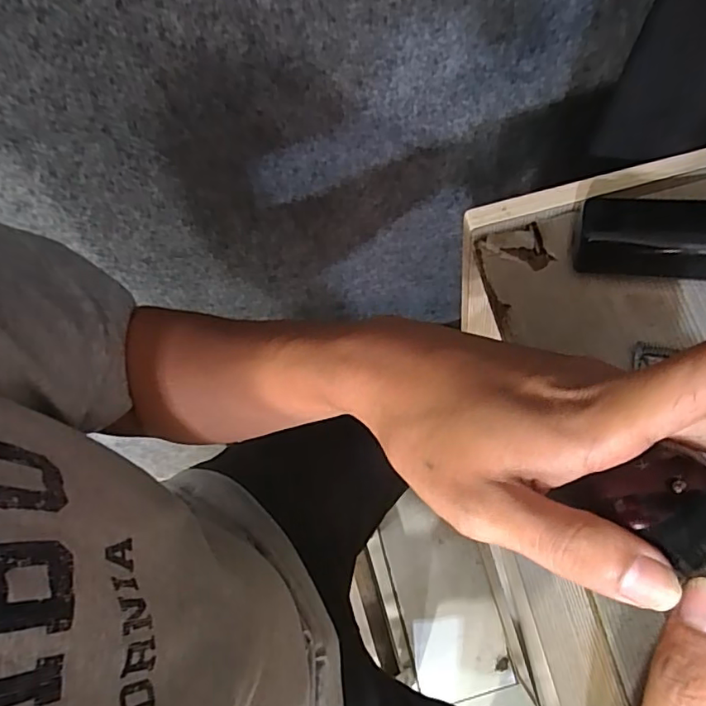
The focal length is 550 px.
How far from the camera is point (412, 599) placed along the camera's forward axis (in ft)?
3.454

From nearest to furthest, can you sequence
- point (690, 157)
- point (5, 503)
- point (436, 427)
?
point (436, 427)
point (5, 503)
point (690, 157)

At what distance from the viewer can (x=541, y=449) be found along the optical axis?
0.549 feet

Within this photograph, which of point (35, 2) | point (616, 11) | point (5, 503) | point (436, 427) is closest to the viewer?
point (436, 427)

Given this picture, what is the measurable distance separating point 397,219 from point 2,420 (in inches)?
17.71

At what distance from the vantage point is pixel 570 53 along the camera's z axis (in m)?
0.490

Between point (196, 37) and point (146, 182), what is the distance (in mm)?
138

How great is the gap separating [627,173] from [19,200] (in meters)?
0.469

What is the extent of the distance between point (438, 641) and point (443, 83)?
955 millimetres

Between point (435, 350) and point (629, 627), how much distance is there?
16.1cm

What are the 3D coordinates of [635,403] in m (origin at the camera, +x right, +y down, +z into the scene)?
(0.087, 0.016, 0.157)

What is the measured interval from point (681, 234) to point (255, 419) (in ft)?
0.808

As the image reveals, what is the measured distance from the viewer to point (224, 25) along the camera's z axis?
1.376 feet

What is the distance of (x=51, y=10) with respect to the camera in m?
0.391

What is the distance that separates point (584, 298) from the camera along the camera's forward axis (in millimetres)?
303

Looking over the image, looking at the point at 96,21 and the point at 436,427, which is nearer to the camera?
the point at 436,427

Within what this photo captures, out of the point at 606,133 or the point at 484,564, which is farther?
the point at 484,564

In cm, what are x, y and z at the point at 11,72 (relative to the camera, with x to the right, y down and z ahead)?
(-21.3, -17.4, 42.0)

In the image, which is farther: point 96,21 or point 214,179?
point 214,179

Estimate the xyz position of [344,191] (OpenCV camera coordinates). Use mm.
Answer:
(-2, -154, 577)

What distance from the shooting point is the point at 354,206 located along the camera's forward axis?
0.599 m

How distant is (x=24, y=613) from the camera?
227 mm

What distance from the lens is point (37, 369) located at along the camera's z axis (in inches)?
12.14
